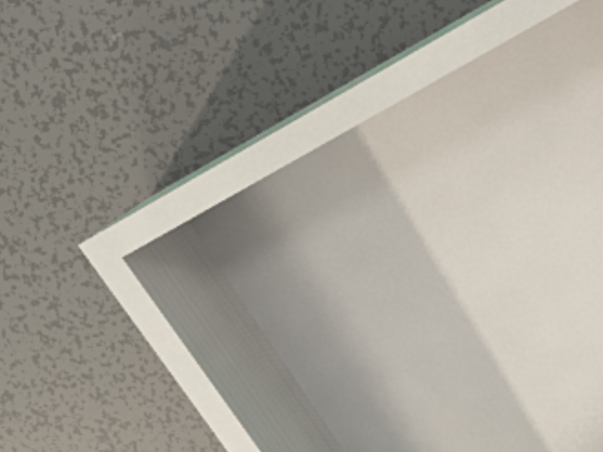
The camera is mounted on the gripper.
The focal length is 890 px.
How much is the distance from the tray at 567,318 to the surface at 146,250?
about 90 mm
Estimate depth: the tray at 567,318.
about 192 mm
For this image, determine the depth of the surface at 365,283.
about 200 mm
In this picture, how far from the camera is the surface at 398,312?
about 201 mm
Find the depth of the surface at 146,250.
about 185 mm
